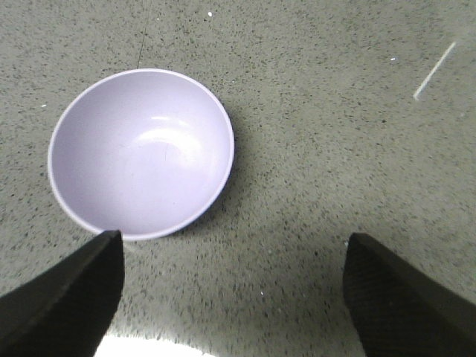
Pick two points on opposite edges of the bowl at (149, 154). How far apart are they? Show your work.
Physical size: about 13.5 cm
Edges: (48, 154), (233, 154)
Size in pixels = 233 - 48 = 185 px
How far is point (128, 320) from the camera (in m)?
0.279
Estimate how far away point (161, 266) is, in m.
0.291
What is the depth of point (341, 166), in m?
0.325
